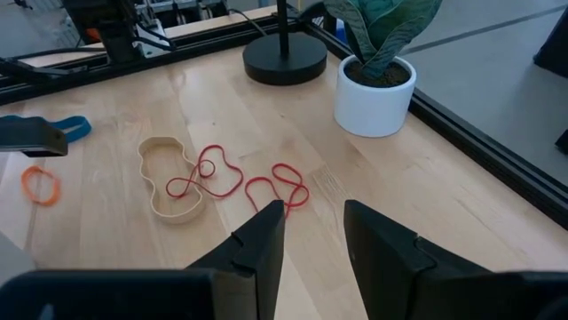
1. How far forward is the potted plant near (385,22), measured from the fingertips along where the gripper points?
About 23.0 cm, forward only.
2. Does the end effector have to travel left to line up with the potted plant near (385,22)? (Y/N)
N
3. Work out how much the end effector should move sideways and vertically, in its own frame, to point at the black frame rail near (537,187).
The gripper should go 24.9 cm right and 7.1 cm down.
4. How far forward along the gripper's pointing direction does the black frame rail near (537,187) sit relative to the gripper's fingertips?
The black frame rail near (537,187): 17.0 cm.
